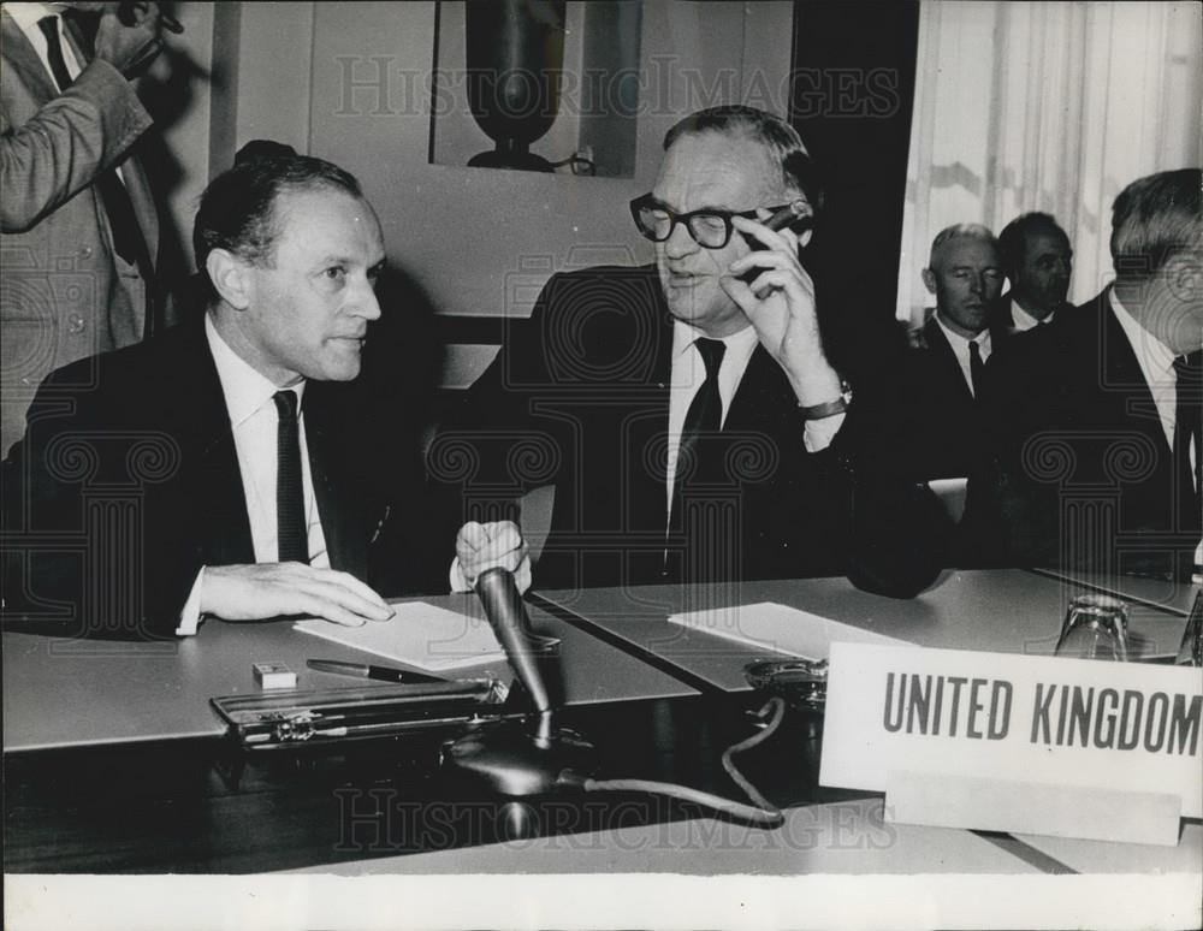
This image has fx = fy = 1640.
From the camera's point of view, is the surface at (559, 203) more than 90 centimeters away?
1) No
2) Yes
2) Yes
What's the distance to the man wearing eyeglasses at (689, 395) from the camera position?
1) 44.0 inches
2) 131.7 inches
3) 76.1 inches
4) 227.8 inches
3) 76.1 inches
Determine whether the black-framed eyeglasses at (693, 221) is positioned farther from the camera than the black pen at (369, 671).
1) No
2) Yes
2) Yes
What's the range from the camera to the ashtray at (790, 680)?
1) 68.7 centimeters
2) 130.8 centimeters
2) 130.8 centimeters
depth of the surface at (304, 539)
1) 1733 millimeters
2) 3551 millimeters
1) 1733 millimeters
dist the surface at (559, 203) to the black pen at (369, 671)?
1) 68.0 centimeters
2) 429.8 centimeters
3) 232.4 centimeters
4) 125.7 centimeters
1) 68.0 centimeters
